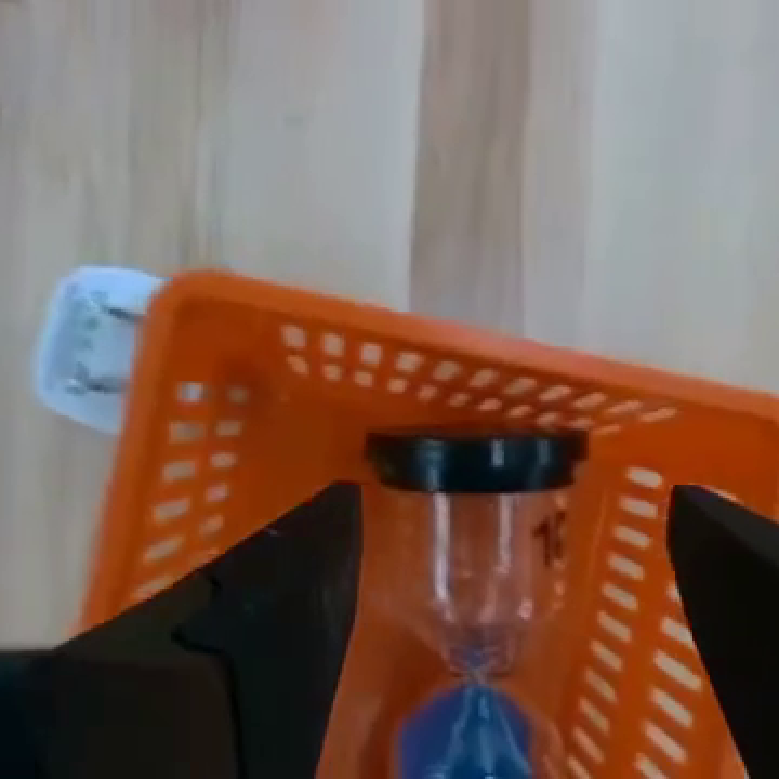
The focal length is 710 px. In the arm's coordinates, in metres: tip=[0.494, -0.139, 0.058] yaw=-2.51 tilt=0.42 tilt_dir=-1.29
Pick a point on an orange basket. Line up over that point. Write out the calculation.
Orange basket: pixel (280, 368)
Going straight down, the gripper lands at: (494, 501)
Offset right in the image ≈ -0.040 m
Offset up in the image ≈ 0.025 m
Image right, in the arm's axes = (cos(yaw), sin(yaw)) = (cos(-2.51), sin(-2.51)) = (-0.807, -0.590)
Image up, in the arm's axes = (-sin(yaw), cos(yaw)) = (0.590, -0.807)
Move = offset right · image right + offset up · image up = -0.040 · (-0.807, -0.590) + 0.025 · (0.590, -0.807) = (0.047, 0.003) m
Target = tip + move = (0.494, -0.139) + (0.047, 0.003) = (0.541, -0.136) m
Length of the move = √(0.047² + 0.003²) = 0.047 m
Already lined up (within 0.02 m)? 0.047 ≥ 0.02, so no
